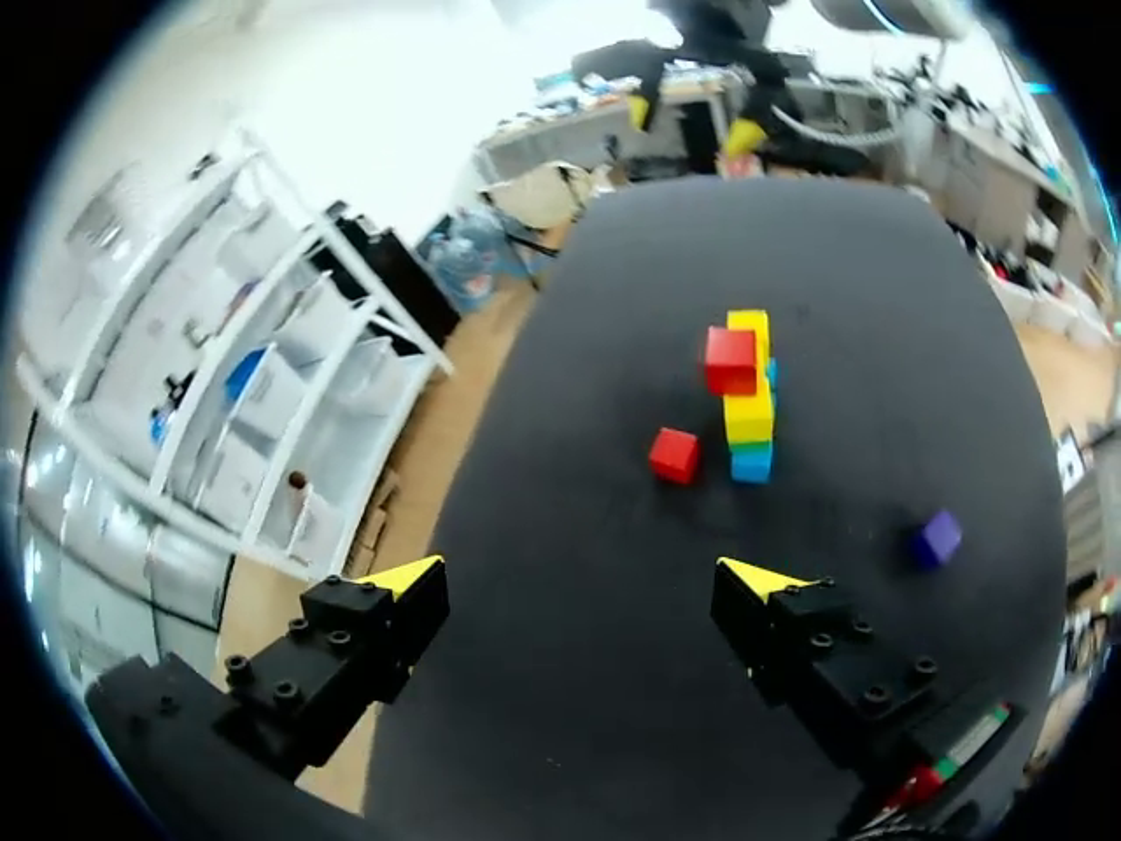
the square-edged red cube @ (675, 454) width estimate: 3.9 centimeters
farthest of the square-edged red cube @ (675, 454) and the yellow cube @ (748, 416): the square-edged red cube
